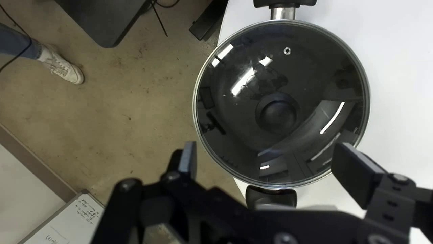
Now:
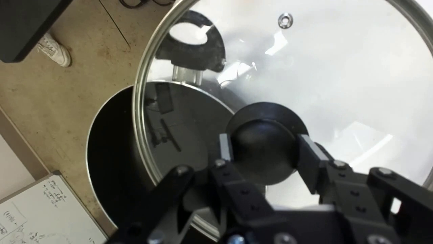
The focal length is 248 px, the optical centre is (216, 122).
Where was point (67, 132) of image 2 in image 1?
[90, 148]
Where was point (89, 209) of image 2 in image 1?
hidden
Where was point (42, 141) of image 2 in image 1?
[65, 163]
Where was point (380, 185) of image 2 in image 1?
on the gripper
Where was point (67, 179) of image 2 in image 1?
[96, 196]
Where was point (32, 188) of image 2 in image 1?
[65, 210]
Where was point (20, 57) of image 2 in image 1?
[119, 40]
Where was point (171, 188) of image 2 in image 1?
on the gripper
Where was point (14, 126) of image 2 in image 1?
[33, 155]
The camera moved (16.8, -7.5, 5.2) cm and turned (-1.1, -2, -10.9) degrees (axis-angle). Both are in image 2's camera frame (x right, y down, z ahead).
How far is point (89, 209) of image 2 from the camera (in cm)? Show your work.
Match in image 1: hidden, so can't triangulate
Depth ≈ 169.7 cm
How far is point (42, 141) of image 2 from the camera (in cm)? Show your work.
Match in image 1: (65, 163)
Lens distortion: small
Without the rotation = (65, 163) rotated by (1.1, 2, 10.9) degrees = (72, 130)
Shift in x = 72 - 42 = 30 px
Pixels from centre = 72 - 216 = -144 px
Depth = (focal length · move right - pixels from centre · move ahead) / shift = (248 · 16.8 - (-144) · 5.2) / 30 = (4166.4 - (-748.8)) / 30 = 4915.2 / 30 = 163.8 cm
